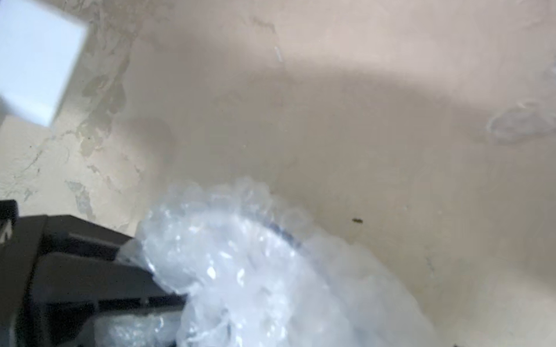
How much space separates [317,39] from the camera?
0.190 metres

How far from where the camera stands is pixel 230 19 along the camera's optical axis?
0.731 feet

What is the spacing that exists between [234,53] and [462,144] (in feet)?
0.430

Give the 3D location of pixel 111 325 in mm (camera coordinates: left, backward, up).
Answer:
(54, -142, -47)

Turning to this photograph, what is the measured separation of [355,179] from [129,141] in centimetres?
16.2

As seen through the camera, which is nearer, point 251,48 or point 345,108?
point 345,108

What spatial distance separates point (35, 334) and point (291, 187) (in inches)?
4.39

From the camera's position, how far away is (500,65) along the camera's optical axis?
0.466ft

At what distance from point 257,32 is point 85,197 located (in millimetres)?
170

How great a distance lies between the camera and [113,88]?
0.922 ft

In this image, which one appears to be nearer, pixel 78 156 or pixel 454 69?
pixel 454 69

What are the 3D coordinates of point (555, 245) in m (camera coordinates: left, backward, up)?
(-0.101, -0.130, -0.025)

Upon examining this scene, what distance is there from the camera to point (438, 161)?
0.156 meters

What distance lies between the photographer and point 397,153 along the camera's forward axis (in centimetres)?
16.6

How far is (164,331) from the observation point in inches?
5.95

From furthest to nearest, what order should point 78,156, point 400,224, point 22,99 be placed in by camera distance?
point 78,156
point 400,224
point 22,99

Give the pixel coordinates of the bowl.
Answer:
(289, 233)

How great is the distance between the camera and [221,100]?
0.738ft
